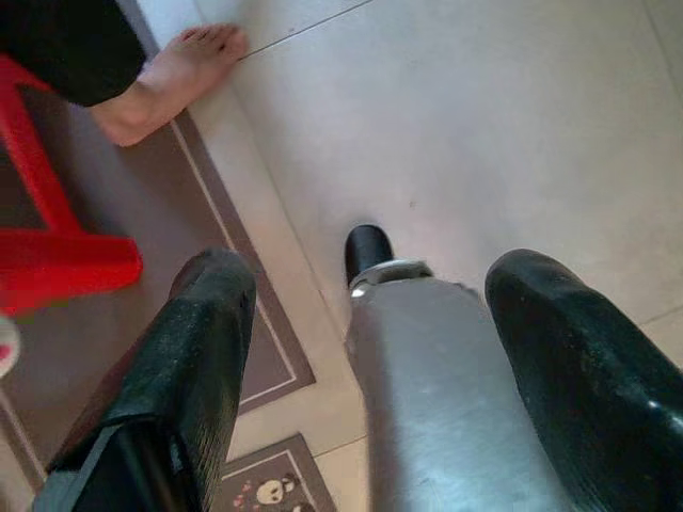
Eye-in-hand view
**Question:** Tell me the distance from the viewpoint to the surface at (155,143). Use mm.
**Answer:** 613 millimeters

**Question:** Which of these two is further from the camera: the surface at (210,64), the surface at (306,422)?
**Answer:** the surface at (306,422)

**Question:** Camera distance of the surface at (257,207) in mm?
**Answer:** 623 millimeters

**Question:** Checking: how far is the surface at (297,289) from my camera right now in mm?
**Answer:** 634 millimeters

